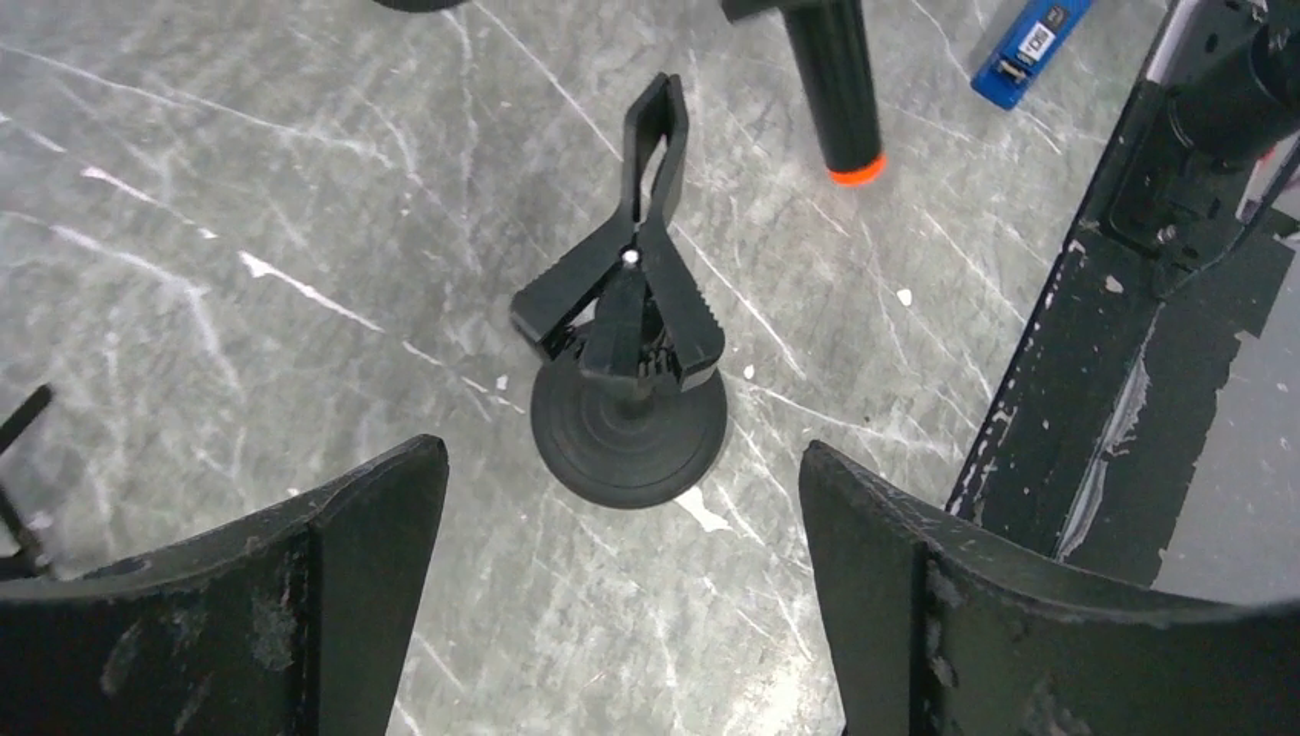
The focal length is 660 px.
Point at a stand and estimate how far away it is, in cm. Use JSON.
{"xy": [610, 417], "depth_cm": 35.9}
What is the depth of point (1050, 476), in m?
0.38
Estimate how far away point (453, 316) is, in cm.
38.7
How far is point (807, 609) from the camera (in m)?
0.36
